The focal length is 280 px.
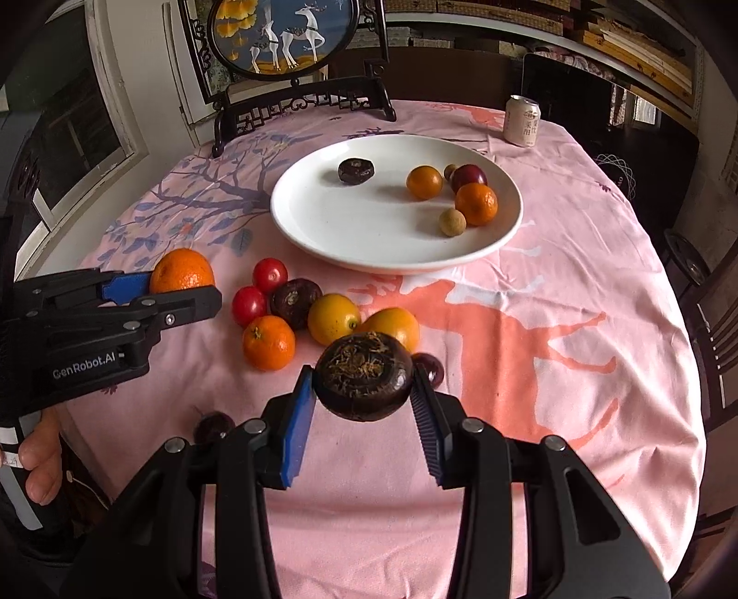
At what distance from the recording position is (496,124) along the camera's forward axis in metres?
0.468

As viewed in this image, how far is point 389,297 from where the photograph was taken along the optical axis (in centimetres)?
21.7

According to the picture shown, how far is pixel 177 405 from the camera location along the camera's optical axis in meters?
0.172

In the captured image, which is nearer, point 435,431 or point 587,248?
point 435,431

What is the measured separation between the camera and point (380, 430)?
0.522 ft

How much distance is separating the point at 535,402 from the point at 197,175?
0.605 m

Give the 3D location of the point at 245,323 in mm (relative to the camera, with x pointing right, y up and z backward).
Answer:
(-89, -16, -198)

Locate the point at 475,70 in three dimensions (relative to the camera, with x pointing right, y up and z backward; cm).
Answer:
(43.6, 91.6, -78.1)

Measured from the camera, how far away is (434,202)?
0.281 m

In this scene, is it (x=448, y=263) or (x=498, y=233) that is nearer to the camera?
(x=448, y=263)

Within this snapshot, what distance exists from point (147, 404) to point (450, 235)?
0.985 ft

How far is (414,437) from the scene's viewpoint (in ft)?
0.506

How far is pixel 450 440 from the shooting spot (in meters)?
0.071

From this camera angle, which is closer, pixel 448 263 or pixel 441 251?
pixel 448 263

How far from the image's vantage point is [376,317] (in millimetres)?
174

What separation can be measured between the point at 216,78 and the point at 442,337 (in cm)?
177.2

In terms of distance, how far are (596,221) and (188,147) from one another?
66.44 inches
